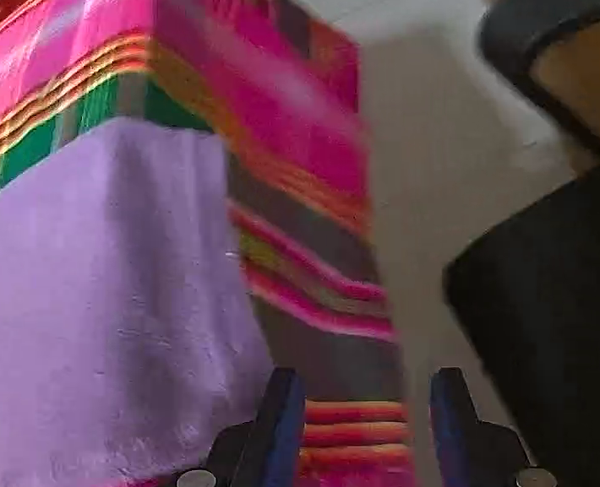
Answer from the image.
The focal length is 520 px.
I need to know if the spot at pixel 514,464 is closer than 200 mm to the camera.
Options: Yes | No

Yes

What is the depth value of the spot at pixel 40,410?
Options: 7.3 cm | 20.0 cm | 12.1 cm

12.1 cm

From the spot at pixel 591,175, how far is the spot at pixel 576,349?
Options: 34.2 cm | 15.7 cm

15.7 cm

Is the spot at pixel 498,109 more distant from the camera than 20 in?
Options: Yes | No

Yes

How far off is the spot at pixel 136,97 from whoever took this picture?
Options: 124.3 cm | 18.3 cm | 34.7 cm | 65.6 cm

18.3 cm

